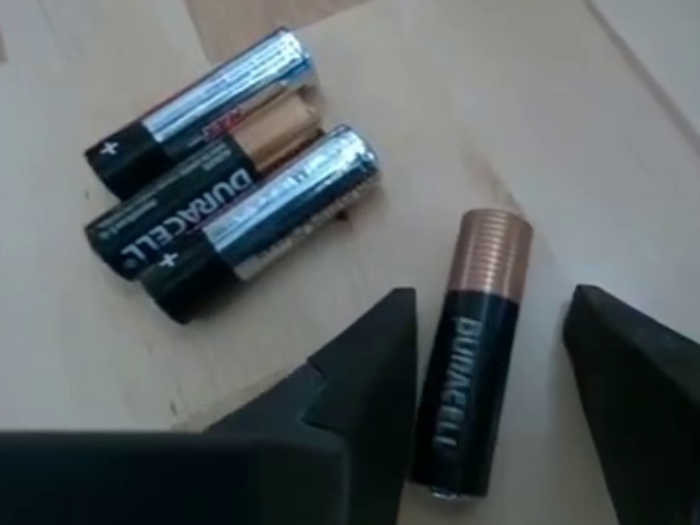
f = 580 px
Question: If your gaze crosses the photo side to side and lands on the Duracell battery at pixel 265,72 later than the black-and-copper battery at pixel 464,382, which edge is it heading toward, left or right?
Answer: left

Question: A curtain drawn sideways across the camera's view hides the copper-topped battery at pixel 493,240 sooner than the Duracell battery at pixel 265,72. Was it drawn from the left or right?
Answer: right

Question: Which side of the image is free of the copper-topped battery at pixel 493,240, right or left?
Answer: left

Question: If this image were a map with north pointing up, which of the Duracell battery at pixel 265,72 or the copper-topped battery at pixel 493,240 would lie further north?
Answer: the Duracell battery

